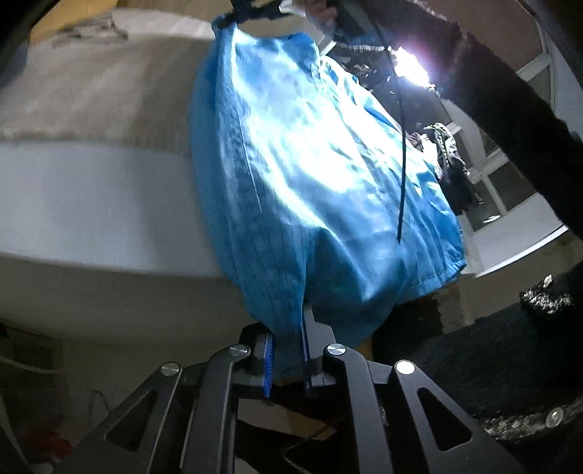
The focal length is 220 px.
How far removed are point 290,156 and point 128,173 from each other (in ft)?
0.371

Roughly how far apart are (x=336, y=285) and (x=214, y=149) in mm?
105

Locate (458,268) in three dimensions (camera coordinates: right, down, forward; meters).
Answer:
(0.323, 0.044, 0.336)

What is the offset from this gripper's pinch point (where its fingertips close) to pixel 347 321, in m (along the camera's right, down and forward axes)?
(0.043, 0.021, 0.023)

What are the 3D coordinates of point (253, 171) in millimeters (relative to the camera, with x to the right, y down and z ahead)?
(-17, -36, 105)

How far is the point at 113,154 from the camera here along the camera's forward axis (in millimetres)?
93

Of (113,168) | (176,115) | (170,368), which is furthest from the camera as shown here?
(176,115)

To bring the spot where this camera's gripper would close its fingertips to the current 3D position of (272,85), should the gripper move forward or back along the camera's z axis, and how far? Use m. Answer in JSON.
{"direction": "forward", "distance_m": 0.059}

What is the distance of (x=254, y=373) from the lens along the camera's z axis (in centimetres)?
6.9

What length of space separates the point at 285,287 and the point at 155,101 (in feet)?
0.556

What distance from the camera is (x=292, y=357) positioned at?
3.91 inches

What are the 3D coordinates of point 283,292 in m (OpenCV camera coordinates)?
(-0.002, 0.020, 0.096)

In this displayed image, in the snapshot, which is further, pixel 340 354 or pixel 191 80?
pixel 191 80

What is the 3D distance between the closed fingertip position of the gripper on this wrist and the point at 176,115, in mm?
156

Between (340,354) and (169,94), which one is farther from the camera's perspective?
(169,94)

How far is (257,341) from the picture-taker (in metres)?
0.085

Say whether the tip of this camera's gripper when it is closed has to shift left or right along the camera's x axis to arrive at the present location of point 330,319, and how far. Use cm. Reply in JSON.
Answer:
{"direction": "right", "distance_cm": 2.8}

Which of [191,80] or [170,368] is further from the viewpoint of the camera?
[191,80]

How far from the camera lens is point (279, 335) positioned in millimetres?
95

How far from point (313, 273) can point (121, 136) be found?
5.76 inches

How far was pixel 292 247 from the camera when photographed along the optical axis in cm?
9.8

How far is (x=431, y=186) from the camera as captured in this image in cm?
42.3

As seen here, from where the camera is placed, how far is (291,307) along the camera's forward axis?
95mm

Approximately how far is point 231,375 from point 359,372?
0.138ft

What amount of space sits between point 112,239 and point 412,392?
0.133m

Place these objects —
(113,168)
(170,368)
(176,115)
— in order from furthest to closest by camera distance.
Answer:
1. (176,115)
2. (113,168)
3. (170,368)

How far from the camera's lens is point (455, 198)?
556 millimetres
